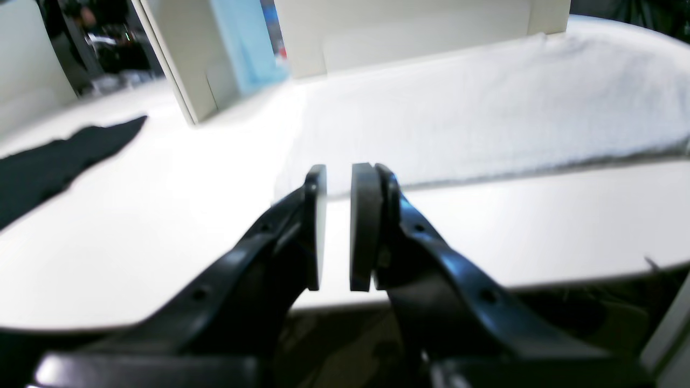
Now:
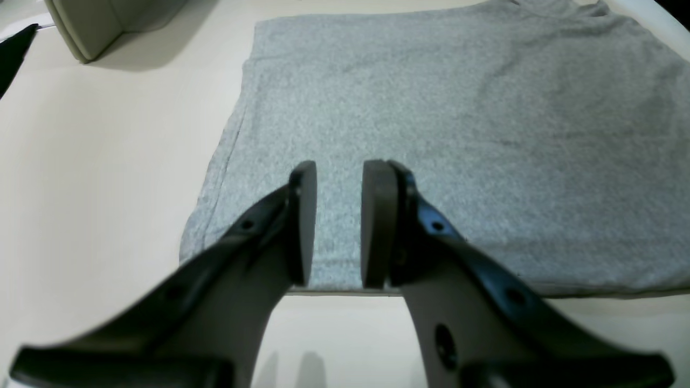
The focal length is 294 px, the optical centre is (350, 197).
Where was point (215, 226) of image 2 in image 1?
hidden
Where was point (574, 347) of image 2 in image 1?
on the gripper
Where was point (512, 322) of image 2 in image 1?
on the gripper
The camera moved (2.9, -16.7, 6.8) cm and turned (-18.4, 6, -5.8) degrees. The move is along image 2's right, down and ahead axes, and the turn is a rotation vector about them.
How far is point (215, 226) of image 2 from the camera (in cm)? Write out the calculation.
Same point in image 1: hidden, so can't triangulate
Depth by eye ≈ 24.9 cm
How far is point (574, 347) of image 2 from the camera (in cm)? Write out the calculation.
Same point in image 1: it moves with the camera, so can't triangulate
Depth by eye ≈ 4.9 cm
